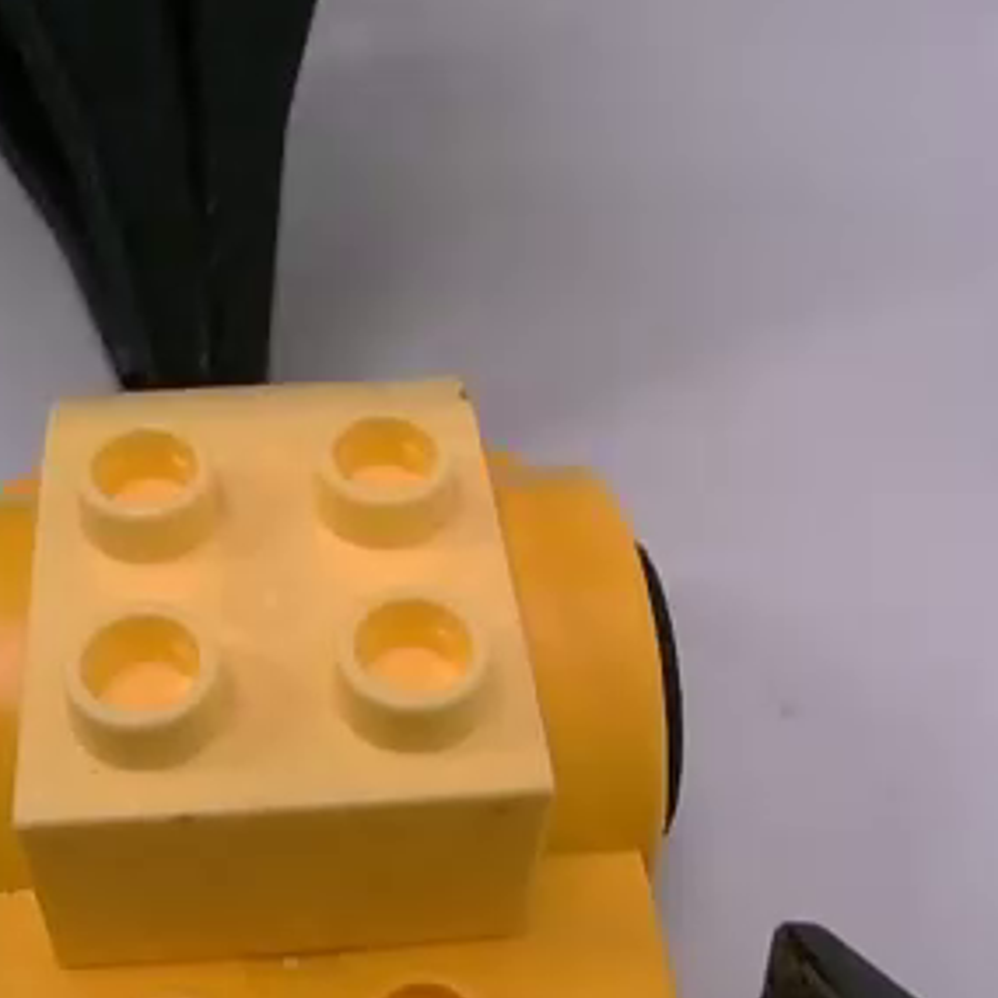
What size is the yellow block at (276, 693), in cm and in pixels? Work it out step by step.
Actual size ~ 3.8 cm
Edges: (259, 394), (292, 950)
Size in the image = sqrt((292 - 259)**2 + (950 - 394)**2) = 557 px
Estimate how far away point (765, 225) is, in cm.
17.8
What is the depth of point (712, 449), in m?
0.150
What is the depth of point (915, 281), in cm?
16.9
